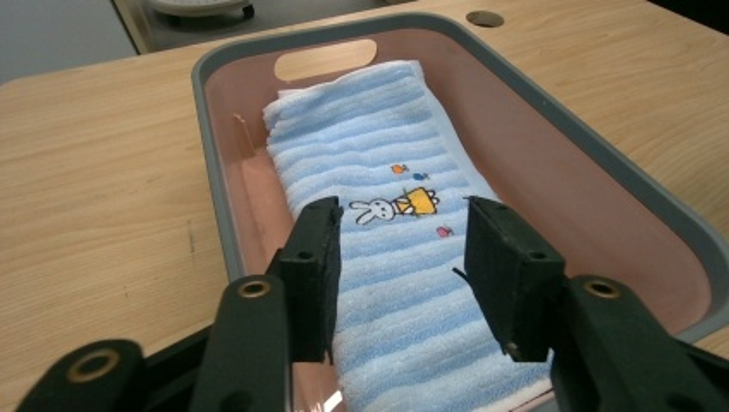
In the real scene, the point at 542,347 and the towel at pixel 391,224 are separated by 16.4cm, point to point.
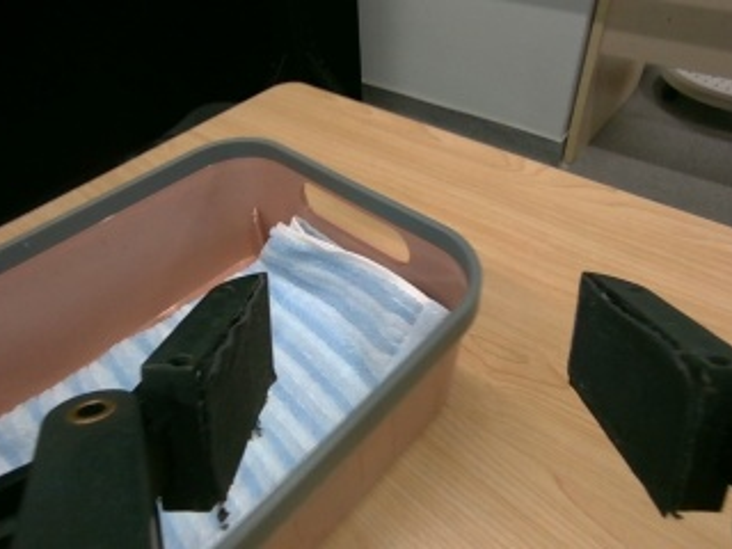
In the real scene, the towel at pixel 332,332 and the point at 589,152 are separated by 139.9cm, point to point.
